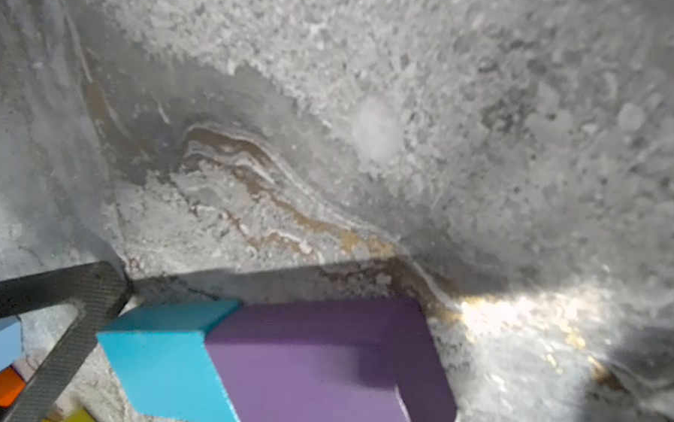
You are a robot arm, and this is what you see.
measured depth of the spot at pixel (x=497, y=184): 8.8 centimetres
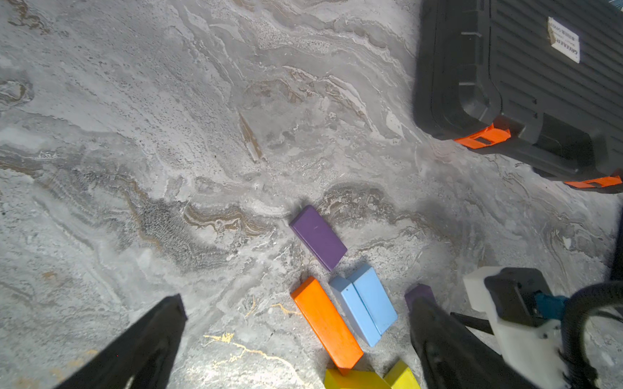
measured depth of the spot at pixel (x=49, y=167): 18.2 centimetres
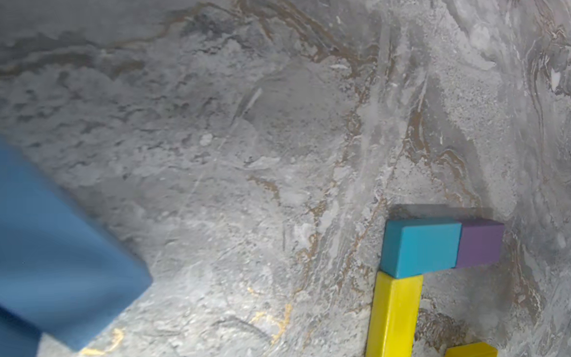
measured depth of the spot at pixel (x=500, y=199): 25.2 centimetres
